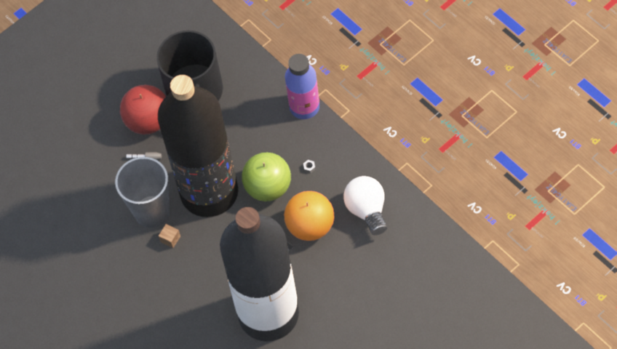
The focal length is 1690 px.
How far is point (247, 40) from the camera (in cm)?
264.4
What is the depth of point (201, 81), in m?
2.51
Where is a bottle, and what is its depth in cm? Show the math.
Pixel: (198, 148)
Edge pixels: (167, 153), (227, 138)
Size in pixels = √((227 − 167)² + (153 − 138)²) = 62 px
Physical size ≈ 8.6 cm
Distance = focal length × physical size ÷ size in pixels = 1690 × 8.6 ÷ 62 = 234.4 cm
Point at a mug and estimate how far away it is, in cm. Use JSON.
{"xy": [190, 61], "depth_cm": 261.5}
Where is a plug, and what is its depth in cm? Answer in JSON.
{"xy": [149, 155], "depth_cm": 254.7}
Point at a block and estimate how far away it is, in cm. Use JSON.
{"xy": [169, 235], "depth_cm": 247.1}
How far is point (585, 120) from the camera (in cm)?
344.2
